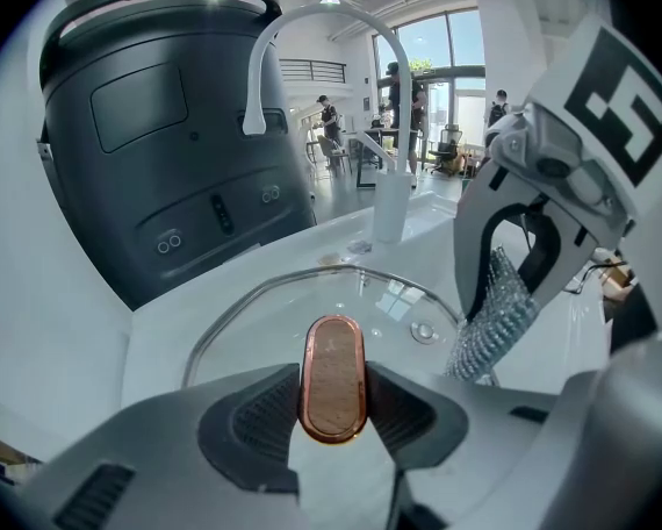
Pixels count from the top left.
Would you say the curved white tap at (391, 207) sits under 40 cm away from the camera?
Yes
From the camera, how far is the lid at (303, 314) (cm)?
20.4
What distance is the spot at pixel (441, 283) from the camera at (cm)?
22.0
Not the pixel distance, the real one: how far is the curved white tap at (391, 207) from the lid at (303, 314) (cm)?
20.7
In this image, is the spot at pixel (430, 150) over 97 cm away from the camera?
Yes
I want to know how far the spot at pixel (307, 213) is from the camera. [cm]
49.7
